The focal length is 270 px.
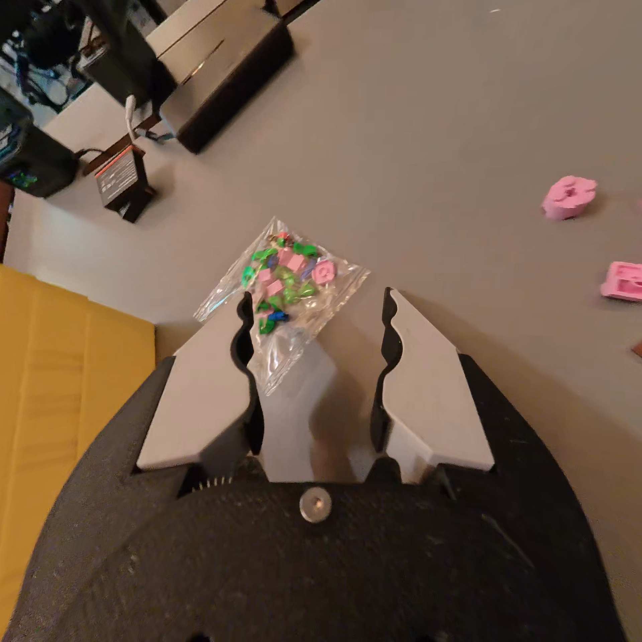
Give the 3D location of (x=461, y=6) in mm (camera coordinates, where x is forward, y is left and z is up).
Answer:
(180, -94, 210)

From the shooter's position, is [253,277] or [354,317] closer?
[354,317]

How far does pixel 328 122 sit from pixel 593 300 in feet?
0.65

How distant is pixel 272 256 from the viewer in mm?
181

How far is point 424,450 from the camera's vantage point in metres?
0.06

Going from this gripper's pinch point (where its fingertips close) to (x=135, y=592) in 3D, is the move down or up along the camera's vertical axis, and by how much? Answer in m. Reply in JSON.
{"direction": "down", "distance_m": 0.055}

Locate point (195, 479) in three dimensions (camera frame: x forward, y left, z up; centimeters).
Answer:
(6.0, 2.8, -3.5)

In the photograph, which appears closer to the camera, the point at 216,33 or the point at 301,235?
the point at 301,235

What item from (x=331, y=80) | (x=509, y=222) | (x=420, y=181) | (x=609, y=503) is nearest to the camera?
(x=609, y=503)

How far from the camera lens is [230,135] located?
0.24 meters

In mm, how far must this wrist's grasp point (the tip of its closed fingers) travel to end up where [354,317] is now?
24

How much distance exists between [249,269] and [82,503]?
6.00 inches

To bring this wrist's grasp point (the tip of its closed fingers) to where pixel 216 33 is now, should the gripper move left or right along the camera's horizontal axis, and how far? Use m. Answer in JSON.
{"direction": "left", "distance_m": 0.112}

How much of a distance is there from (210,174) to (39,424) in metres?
0.21

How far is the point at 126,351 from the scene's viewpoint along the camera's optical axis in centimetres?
17.8

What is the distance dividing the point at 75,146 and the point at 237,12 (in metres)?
0.26

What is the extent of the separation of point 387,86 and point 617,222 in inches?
6.38

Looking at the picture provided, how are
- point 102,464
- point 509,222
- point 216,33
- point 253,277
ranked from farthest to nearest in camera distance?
1. point 216,33
2. point 253,277
3. point 509,222
4. point 102,464

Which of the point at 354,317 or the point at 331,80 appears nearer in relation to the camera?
the point at 354,317

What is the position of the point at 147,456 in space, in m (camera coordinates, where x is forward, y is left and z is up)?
(0.062, 0.040, -0.031)

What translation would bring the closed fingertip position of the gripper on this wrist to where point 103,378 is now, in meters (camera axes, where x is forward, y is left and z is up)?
(0.005, 0.127, -0.048)

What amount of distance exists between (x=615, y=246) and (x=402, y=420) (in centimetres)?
13.4

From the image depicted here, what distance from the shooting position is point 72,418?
13.6 cm

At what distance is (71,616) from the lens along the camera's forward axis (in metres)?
0.04

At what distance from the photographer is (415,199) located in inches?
6.30

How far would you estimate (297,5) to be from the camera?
251 mm

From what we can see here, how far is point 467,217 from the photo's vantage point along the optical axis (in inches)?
5.76
